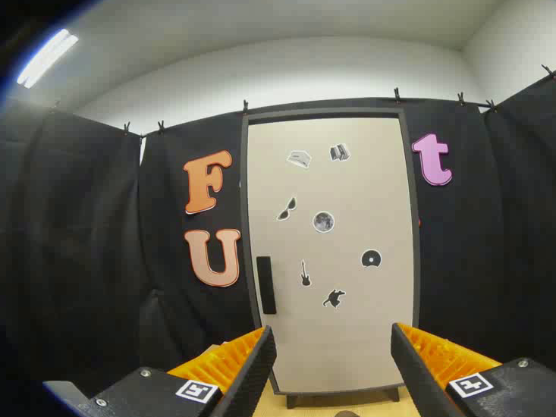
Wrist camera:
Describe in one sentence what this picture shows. An open gripper faces a pale door-like panel decorated with stickers, with black curtains and colourful letters on either side.
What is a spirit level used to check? A spirit level checks whether a surface is perfectly horizontal or vertical.
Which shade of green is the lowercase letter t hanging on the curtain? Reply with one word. Purple
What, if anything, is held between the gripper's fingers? The gripper isn't holding anything.
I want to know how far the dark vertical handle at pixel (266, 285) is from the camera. 46.3 centimeters
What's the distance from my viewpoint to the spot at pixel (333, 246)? 46.6 centimeters
